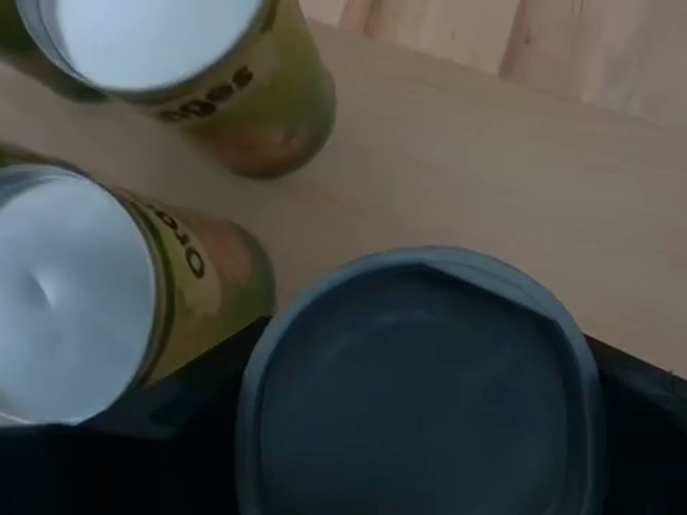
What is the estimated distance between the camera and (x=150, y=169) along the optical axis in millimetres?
225

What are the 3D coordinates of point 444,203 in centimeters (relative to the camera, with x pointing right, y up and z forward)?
(4.5, 2.4, 20.4)

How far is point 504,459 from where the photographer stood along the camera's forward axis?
0.278ft

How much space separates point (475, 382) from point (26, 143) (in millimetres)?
250

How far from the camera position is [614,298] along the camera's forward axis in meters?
0.19

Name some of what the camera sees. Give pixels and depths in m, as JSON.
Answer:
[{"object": "can tops", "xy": [145, 35], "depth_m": 0.121}, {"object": "held can", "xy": [420, 386], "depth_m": 0.087}]

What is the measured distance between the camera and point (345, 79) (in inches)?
8.39

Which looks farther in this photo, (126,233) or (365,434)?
(126,233)

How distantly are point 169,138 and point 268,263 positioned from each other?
0.08 meters

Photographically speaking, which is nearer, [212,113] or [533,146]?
[212,113]

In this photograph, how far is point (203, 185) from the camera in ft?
0.72

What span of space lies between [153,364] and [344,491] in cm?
6.2

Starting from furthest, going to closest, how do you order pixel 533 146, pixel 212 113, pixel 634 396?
pixel 533 146
pixel 212 113
pixel 634 396

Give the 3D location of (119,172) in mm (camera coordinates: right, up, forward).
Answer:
(-107, 41, 227)

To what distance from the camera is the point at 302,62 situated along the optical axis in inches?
6.07

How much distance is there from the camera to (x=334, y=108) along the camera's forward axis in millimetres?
208

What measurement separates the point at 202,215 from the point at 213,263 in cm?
4.0

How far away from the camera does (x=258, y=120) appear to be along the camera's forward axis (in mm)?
155
